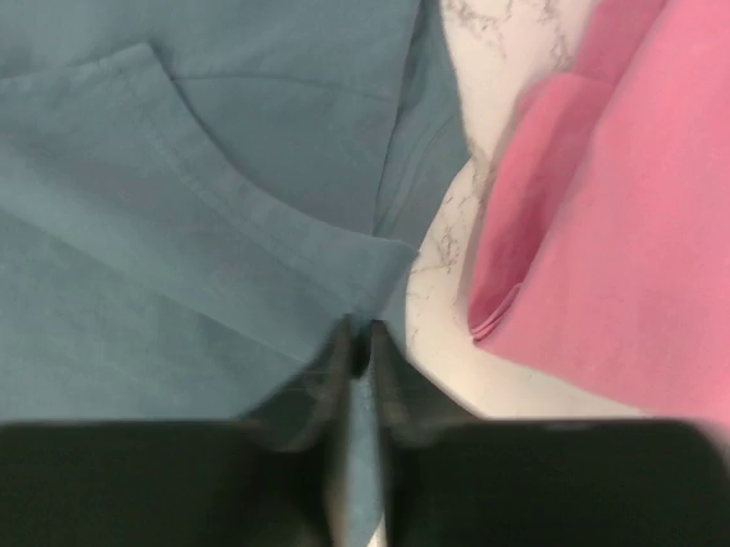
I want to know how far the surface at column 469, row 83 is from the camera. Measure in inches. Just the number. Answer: 10.3
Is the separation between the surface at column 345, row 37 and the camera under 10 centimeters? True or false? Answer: false
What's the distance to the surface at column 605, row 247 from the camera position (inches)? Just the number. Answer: 8.8
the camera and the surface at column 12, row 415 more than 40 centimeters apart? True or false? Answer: false
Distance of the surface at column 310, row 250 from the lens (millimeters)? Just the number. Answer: 243
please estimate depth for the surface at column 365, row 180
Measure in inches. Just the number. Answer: 9.9
